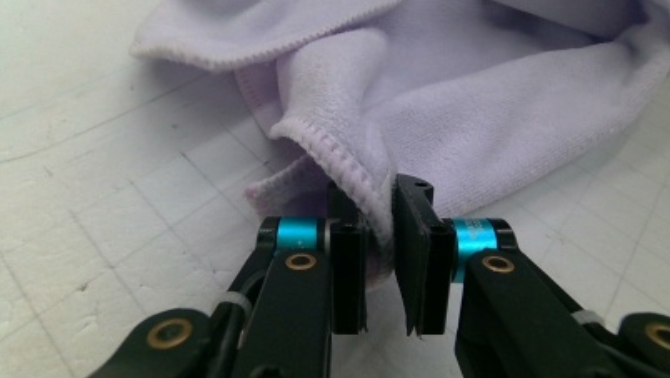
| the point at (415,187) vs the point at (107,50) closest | the point at (415,187) |
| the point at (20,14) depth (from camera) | 0.173 metres |
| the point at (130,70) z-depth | 0.158 metres |
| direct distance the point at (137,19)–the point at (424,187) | 0.172 metres |
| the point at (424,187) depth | 0.091 metres |
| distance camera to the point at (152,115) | 0.145 metres |
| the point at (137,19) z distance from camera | 0.180 metres |
